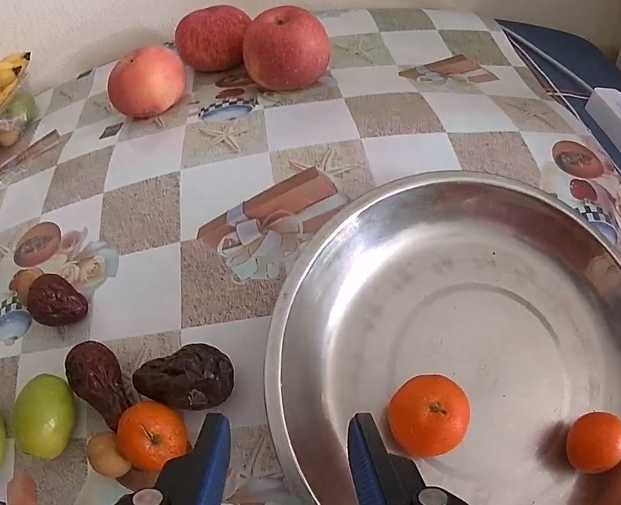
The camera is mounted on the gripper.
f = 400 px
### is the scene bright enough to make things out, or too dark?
bright enough

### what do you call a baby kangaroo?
a joey

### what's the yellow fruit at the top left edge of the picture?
bananas

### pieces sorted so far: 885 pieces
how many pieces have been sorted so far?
885 pieces have been sorted so far.

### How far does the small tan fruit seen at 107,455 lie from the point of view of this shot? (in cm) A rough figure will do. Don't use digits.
sixteen centimetres

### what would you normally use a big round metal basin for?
washing or holding food

